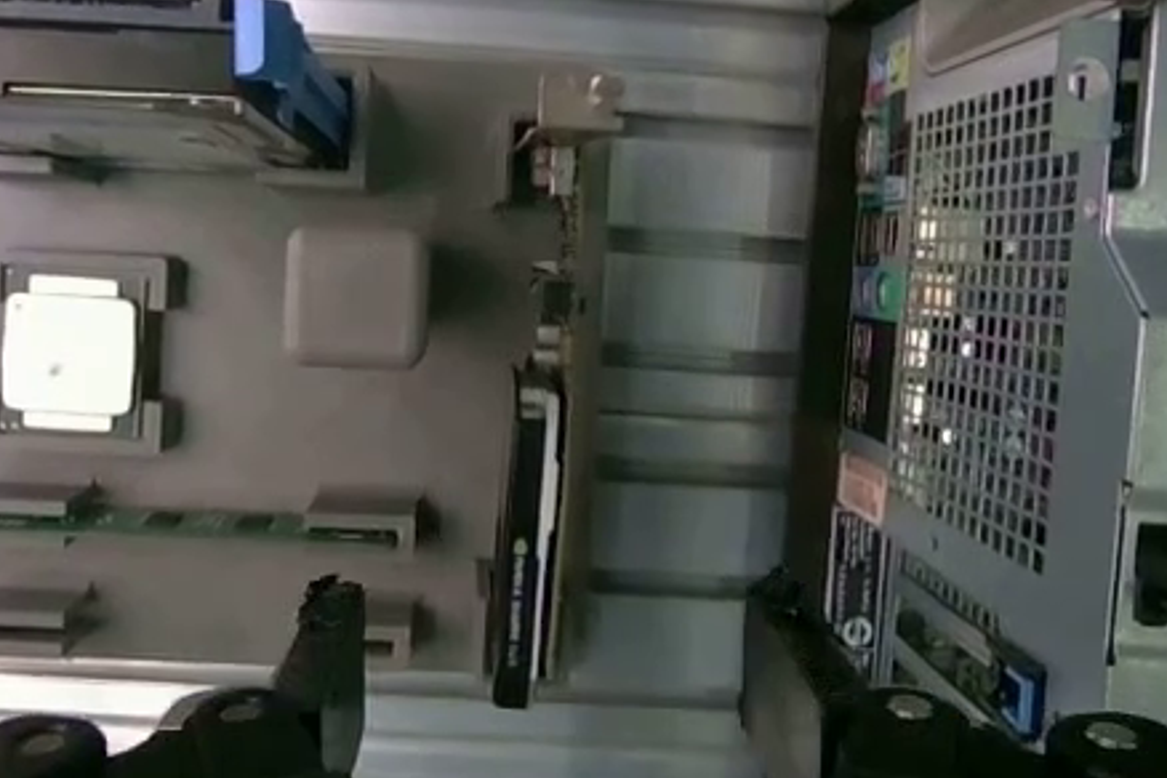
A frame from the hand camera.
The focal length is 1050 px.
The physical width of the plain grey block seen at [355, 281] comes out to 3 cm.
